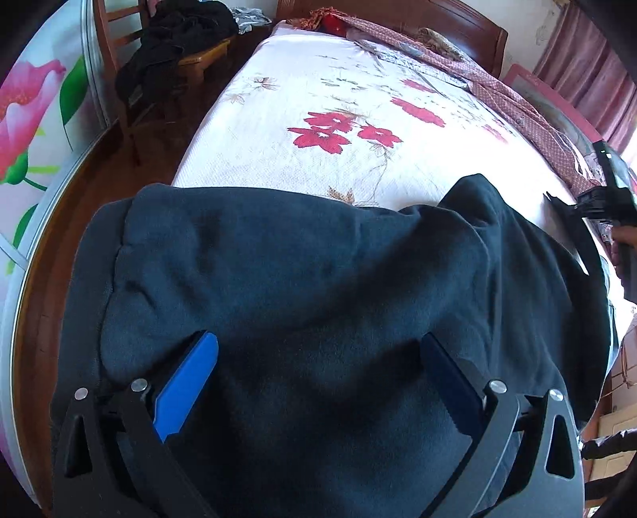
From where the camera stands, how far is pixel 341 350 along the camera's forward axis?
104mm

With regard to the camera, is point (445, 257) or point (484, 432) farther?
point (445, 257)

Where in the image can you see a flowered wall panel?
[36,119]

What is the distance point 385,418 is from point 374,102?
0.38 metres

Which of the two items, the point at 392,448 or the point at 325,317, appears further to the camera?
the point at 325,317

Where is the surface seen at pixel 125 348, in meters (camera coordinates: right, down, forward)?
(-0.087, 0.037, 0.082)

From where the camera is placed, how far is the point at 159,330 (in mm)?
94

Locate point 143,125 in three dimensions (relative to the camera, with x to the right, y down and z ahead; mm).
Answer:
(-701, -581, 689)

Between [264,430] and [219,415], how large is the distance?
0.83 inches

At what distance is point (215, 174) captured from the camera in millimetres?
166

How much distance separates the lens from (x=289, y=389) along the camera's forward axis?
9.4 cm

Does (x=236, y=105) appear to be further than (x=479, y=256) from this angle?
Yes

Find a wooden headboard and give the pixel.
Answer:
[457,24]

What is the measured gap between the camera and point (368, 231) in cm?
13.8

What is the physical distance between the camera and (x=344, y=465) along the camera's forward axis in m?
0.07

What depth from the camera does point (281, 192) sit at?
0.446 ft

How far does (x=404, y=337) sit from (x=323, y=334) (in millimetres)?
40

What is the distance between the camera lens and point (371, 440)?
0.08 metres

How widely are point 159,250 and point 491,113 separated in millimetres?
923
